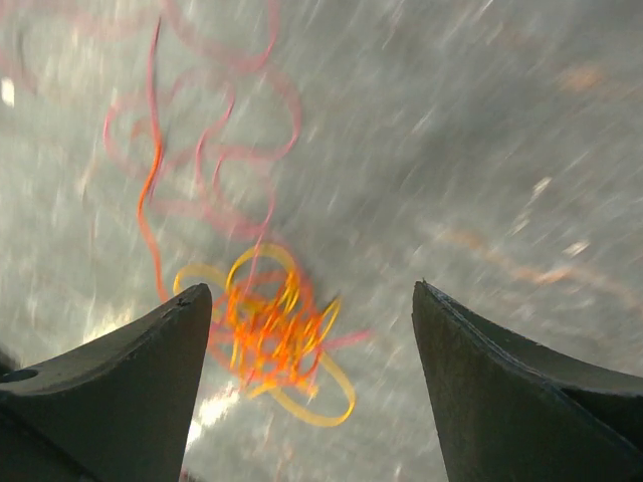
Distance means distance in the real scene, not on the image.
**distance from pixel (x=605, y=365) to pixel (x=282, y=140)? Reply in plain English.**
The distance separating pixel (x=605, y=365) and pixel (x=282, y=140) is roughly 26.1 centimetres.

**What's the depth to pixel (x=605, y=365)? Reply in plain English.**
The distance between the camera and pixel (x=605, y=365) comes out to 29.4 centimetres.

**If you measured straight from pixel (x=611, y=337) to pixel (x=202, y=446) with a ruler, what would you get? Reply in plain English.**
Going straight from pixel (x=611, y=337) to pixel (x=202, y=446) covers 29.8 centimetres.

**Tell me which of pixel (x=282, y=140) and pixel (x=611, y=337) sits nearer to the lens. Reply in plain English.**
The nearer to the camera, of pixel (x=282, y=140) and pixel (x=611, y=337), is pixel (x=282, y=140).

